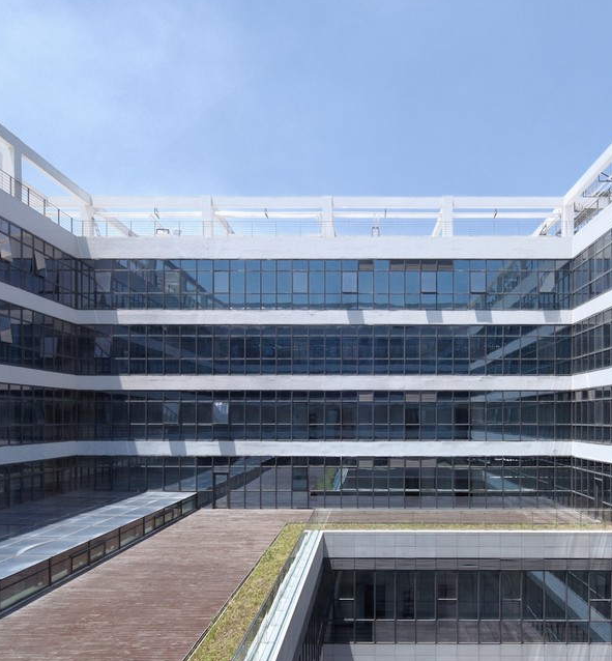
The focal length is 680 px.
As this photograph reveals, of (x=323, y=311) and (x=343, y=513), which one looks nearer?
(x=343, y=513)

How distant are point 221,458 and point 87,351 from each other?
8.76 m

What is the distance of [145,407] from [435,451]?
14791mm

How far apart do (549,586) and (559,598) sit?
0.56 metres

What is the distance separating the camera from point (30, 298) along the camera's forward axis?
103ft

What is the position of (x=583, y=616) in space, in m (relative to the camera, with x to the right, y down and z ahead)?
(10.20, 10.55, 23.24)

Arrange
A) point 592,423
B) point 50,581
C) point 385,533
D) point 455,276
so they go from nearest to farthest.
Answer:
point 50,581 → point 385,533 → point 592,423 → point 455,276

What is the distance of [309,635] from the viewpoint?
1823 cm

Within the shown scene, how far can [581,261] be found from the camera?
31.1 meters

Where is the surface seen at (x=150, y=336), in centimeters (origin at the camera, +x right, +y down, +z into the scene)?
(-778, 42, 3544)

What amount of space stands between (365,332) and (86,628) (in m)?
22.3

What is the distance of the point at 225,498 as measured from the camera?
31338mm

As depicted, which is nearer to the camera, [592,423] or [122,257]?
[592,423]

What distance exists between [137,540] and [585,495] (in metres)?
19.5

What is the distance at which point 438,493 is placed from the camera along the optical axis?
32.2 m

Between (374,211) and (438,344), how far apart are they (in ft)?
27.0

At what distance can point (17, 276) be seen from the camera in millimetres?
30497

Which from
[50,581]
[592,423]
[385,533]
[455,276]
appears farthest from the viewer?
[455,276]

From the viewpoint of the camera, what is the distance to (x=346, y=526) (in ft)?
80.2

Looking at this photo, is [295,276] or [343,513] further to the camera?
[295,276]

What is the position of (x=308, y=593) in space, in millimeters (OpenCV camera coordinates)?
(74, 7238, 18113)

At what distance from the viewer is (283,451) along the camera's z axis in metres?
33.4

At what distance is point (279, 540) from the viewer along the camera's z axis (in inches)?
873
